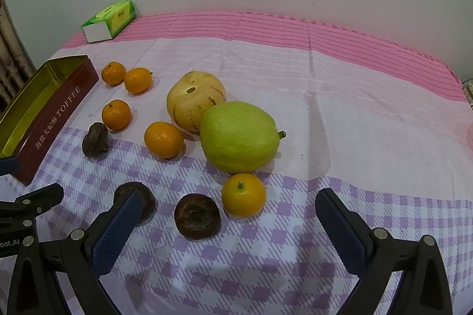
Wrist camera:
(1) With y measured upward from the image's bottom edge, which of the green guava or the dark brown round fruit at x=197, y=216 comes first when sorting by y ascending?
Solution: the dark brown round fruit
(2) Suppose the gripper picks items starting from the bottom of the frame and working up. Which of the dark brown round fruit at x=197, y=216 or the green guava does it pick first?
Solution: the dark brown round fruit
